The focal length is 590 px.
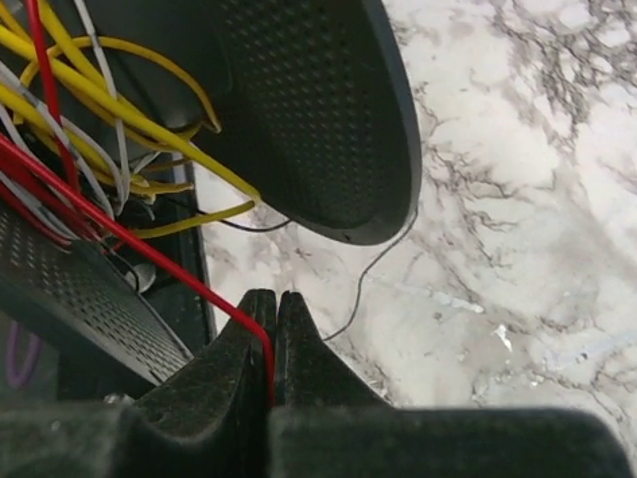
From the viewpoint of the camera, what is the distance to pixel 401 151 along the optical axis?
0.106 metres

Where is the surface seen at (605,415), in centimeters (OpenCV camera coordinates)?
(14.4, 8.9, 29.9)

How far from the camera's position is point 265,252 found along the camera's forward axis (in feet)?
1.464

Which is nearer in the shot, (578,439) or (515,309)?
(578,439)

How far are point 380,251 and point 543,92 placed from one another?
0.578 feet

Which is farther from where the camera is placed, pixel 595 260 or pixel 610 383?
pixel 595 260

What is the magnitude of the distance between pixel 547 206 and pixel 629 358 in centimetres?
11.1

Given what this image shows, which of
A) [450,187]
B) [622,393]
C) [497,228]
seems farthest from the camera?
[450,187]

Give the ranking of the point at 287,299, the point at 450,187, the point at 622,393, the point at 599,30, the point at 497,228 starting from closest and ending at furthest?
the point at 287,299
the point at 622,393
the point at 497,228
the point at 450,187
the point at 599,30

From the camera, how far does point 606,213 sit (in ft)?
1.196

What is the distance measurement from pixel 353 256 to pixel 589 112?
0.196 metres

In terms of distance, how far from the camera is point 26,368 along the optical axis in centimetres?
45.5

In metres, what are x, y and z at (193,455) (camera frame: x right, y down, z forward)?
(-0.010, 0.017, 0.045)

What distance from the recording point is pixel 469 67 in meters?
0.487

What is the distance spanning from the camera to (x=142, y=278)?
0.466m

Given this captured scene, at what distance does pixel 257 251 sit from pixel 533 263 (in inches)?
7.86

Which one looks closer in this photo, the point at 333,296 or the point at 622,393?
the point at 622,393

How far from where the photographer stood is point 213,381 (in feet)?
0.285

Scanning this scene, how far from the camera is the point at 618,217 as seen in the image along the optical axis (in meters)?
0.360

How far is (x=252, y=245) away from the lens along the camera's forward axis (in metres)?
0.455

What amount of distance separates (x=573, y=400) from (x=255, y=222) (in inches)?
10.33

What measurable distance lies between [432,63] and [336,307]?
0.802ft

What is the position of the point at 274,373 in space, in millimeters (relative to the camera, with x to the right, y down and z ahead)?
(-7, 21, 93)
